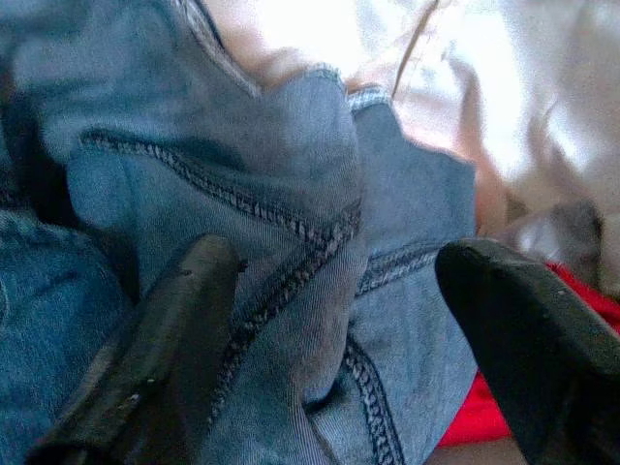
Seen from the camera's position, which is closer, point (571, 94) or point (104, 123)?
point (104, 123)

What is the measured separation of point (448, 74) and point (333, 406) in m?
0.199

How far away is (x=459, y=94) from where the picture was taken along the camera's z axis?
235 millimetres

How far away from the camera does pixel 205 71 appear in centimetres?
16.6

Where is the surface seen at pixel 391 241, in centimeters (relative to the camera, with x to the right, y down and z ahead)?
(3.3, 0.6, 15.7)

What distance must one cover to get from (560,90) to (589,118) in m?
0.021

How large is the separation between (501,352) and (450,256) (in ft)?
0.081

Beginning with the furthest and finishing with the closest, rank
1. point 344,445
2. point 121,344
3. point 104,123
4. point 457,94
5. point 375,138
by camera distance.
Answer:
point 457,94 → point 375,138 → point 104,123 → point 344,445 → point 121,344

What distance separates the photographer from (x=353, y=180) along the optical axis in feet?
0.467

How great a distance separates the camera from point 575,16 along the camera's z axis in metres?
0.187

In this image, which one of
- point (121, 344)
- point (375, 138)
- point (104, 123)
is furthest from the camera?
point (375, 138)

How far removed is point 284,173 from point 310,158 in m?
0.012

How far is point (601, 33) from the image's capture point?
182mm

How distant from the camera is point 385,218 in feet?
0.528

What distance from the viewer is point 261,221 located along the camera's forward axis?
0.418 feet

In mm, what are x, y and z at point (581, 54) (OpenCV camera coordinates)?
(134, -85, 194)

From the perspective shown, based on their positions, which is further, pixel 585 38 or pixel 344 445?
pixel 585 38

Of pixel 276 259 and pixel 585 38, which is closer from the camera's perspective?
pixel 276 259

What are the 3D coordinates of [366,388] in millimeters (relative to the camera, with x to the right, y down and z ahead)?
(17, 50, 120)

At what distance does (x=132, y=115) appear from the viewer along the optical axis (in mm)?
155

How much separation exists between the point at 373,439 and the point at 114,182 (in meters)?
0.121

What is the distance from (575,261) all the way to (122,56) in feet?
0.762

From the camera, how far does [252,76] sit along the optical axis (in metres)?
0.210
